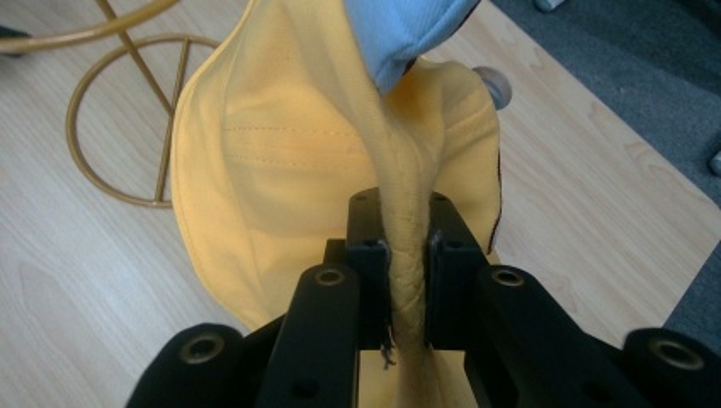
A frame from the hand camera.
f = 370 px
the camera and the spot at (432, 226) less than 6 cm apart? no
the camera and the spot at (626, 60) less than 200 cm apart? yes
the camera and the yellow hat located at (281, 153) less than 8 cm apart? no
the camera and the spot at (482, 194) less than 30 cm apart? yes
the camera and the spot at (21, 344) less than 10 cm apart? no
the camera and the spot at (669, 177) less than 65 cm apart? yes
